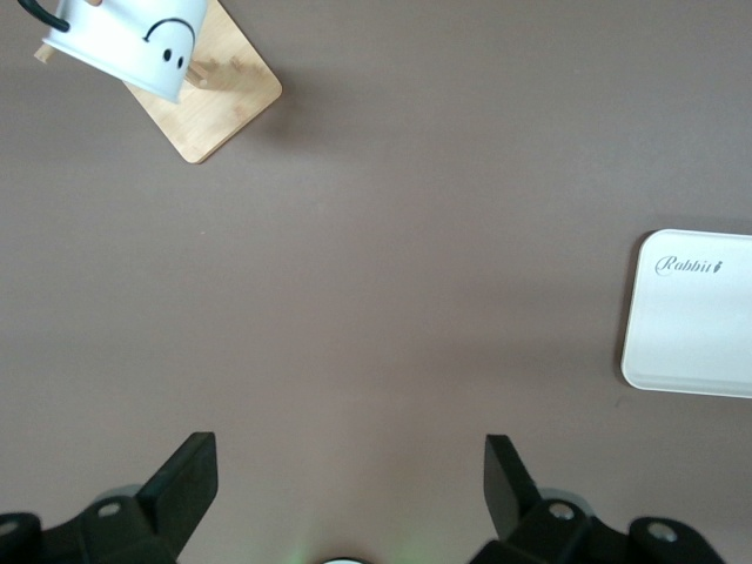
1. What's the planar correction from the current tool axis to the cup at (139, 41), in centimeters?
16.7 cm left, 22.7 cm up.
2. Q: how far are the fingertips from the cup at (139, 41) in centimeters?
Approximately 33.9 cm.
